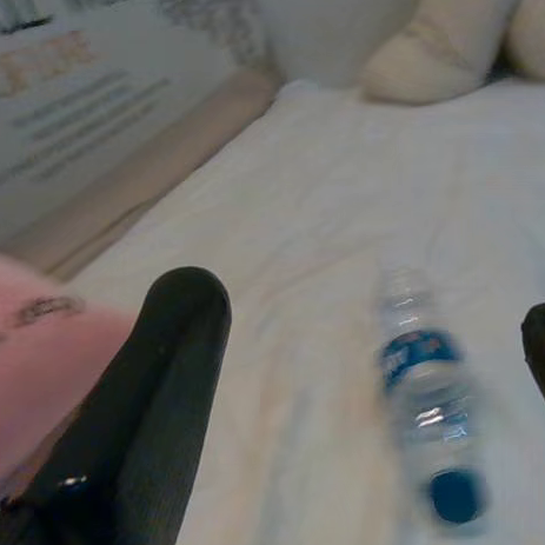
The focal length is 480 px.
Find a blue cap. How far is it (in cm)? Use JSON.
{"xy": [454, 490], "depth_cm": 24.9}
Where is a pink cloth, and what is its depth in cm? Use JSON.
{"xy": [35, 346], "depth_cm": 32.0}
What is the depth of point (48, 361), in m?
0.33
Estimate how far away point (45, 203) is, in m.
0.58
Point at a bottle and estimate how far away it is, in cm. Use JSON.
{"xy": [425, 372], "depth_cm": 29.7}
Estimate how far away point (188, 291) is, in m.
0.09
